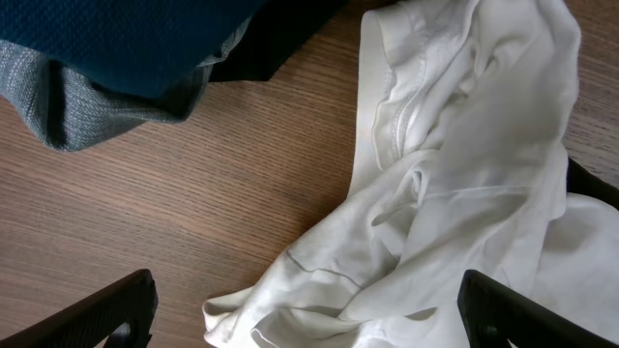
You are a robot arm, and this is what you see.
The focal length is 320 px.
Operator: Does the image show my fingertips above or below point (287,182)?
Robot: below
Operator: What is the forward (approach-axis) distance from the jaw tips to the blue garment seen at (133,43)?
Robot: 1.6 cm
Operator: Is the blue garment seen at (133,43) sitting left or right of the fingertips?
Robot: left
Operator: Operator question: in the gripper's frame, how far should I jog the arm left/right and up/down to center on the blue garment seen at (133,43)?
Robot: left 4.4 cm and up 6.8 cm
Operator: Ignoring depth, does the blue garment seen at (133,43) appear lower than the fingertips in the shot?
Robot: no
